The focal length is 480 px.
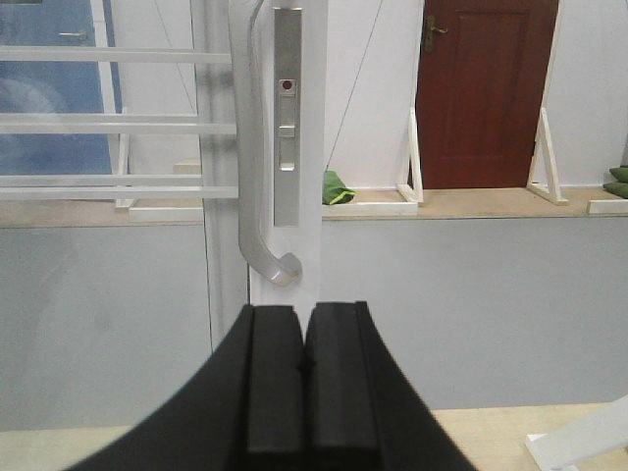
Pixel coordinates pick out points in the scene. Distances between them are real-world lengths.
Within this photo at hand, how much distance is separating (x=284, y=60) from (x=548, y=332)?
168.9cm

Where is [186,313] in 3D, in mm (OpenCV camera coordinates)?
(-133, 118, 571)

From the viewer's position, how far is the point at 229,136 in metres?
0.482

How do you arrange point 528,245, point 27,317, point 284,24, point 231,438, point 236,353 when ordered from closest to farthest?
1. point 231,438
2. point 236,353
3. point 284,24
4. point 27,317
5. point 528,245

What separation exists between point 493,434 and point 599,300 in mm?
1007

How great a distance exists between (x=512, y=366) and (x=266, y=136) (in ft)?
4.685

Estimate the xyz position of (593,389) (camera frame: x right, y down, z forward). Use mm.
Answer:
(887, 536, 1482)

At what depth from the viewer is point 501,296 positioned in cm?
199.6

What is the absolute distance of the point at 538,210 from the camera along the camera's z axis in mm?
2902

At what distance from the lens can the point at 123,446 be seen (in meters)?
0.067

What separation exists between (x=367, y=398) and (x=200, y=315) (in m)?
0.510

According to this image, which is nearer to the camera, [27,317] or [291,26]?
[291,26]

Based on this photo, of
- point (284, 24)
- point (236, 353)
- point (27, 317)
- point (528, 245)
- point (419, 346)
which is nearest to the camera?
point (236, 353)

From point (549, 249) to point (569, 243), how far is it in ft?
0.477

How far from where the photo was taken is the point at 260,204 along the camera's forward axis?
18.91 inches

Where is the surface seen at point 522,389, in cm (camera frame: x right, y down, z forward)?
(67.1, 53.4, 148.0)

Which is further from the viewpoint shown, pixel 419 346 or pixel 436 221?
pixel 436 221

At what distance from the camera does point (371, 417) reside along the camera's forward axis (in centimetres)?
7.6

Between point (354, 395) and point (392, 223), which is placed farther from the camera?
point (392, 223)

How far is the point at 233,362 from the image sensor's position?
90mm

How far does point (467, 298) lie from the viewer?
6.480ft

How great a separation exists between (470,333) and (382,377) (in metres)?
1.814

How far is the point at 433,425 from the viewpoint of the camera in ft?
0.255
